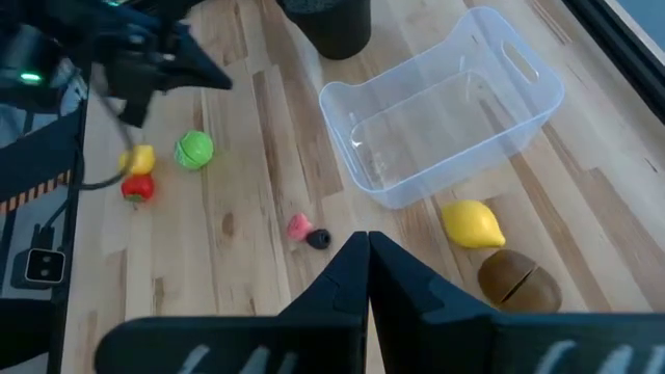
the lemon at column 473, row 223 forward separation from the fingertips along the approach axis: 18.1 cm
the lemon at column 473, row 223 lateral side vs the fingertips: Right
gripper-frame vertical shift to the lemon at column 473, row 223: 8.4 cm down
